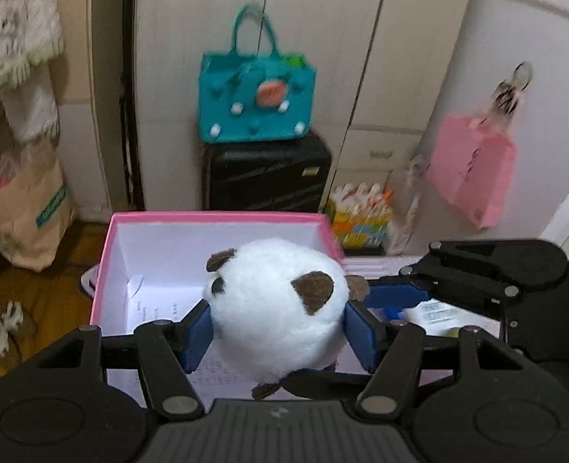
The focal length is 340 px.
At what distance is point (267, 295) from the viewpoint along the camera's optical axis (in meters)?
0.14

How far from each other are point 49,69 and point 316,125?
940mm

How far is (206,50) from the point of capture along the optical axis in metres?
0.84

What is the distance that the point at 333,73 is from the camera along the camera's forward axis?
996 millimetres

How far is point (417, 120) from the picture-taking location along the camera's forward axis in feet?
3.95

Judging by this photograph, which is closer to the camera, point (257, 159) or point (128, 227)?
point (128, 227)

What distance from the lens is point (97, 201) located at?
119.8 centimetres

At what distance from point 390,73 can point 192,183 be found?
795 millimetres

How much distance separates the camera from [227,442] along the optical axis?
0.05m

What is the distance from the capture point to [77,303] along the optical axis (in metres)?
1.00

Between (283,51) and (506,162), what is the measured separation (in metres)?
0.73

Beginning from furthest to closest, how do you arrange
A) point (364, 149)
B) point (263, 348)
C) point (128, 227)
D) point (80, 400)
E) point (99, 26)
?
point (364, 149)
point (99, 26)
point (128, 227)
point (263, 348)
point (80, 400)

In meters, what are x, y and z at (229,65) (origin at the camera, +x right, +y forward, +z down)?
(-0.139, 0.784, -0.424)

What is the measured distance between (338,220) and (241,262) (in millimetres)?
1180

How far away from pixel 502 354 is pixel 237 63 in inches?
34.55

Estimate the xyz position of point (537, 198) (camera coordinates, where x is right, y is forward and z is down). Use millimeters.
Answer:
(705, 747, -88)

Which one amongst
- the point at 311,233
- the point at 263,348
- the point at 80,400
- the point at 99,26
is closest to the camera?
the point at 80,400

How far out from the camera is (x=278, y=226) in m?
0.34

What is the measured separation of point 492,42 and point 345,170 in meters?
0.76

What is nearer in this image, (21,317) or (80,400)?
(80,400)

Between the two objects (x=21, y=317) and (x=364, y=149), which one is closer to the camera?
(x=21, y=317)

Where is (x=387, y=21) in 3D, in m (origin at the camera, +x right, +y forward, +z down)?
(0.334, 0.897, -0.667)

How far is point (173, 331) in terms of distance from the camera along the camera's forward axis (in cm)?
10.8
